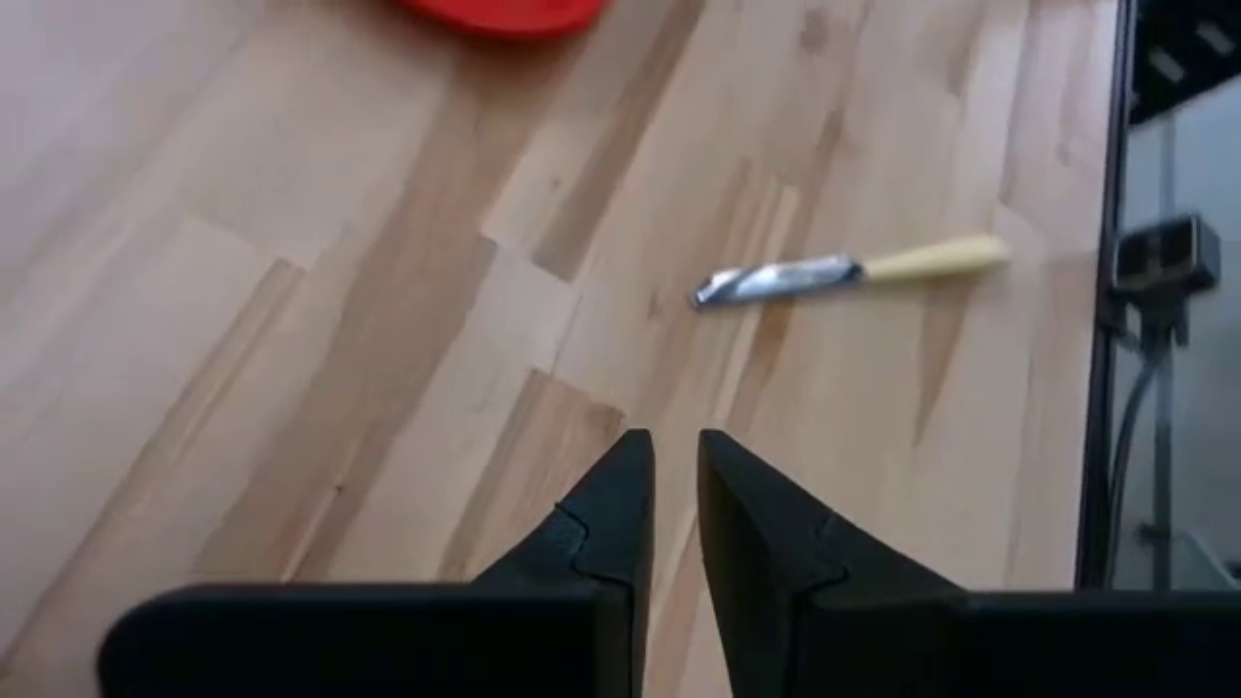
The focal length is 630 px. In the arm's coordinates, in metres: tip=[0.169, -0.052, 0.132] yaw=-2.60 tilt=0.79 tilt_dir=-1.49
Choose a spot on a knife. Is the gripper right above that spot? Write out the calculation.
Knife: at (854, 272)
Where the gripper would land: (496, 522)
Gap right in the picture ≈ 0.173 m
Gap up in the picture ≈ 0.129 m
Picture right, in the arm's axes = (cos(yaw), sin(yaw)) = (cos(-2.60), sin(-2.60)) = (-0.857, -0.516)
Picture up, in the arm's axes = (-sin(yaw), cos(yaw)) = (0.516, -0.857)
Move = gap right * picture right + gap up * picture up = 0.173 * (-0.857, -0.516) + 0.129 * (0.516, -0.857) = (-0.082, -0.200) m
Target = tip + move = (0.169, -0.052) + (-0.082, -0.200) = (0.087, -0.252) m
Length of the move = sqrt((-0.082)^2 + (-0.200)^2) = 0.216 m
Lined up (within 0.02 m)? 0.216 >= 0.02, so no
